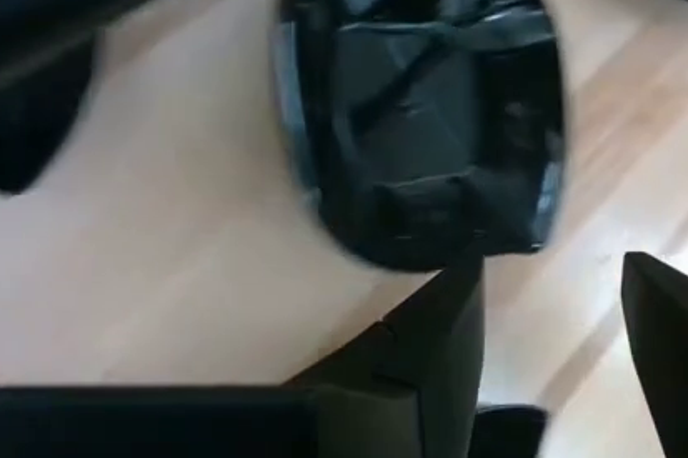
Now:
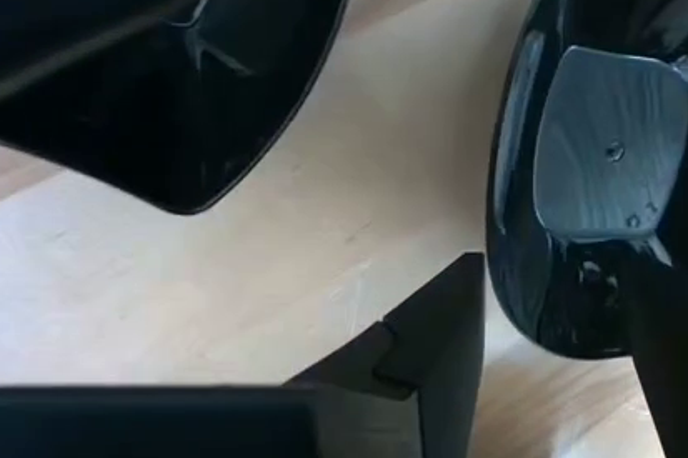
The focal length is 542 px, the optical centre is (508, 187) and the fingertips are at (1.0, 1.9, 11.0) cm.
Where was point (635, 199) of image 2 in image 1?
[444, 142]
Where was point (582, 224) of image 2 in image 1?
[400, 169]
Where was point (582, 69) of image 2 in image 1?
[359, 41]
